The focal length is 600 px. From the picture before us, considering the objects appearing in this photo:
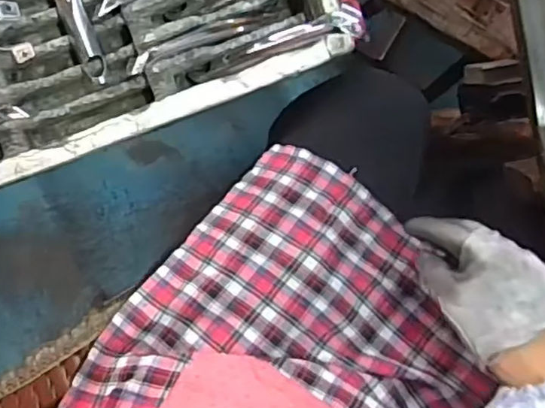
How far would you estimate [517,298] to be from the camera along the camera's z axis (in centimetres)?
42.6

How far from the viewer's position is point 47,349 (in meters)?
0.605

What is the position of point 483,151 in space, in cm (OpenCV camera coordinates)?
(24.7, -6.9, 78.2)

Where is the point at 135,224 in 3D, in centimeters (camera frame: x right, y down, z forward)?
(-27.7, 3.9, 117.6)

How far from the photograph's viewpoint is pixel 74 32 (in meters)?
0.572

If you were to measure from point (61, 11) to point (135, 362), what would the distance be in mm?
350

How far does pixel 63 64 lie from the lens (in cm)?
61.1

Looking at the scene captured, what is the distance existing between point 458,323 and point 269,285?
5.75 inches

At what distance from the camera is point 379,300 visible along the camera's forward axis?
0.549m

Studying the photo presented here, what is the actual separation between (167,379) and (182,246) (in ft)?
0.378

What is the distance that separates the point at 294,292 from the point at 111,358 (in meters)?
0.162

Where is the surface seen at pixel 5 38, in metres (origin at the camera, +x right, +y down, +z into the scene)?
(-0.282, -0.174, 0.578)

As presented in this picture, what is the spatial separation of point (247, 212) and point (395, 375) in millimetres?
176

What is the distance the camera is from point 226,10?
605 mm

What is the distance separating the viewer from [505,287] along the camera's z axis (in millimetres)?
430

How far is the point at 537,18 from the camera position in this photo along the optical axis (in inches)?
19.01

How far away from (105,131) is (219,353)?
0.236 metres

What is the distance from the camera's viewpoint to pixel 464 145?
0.814m
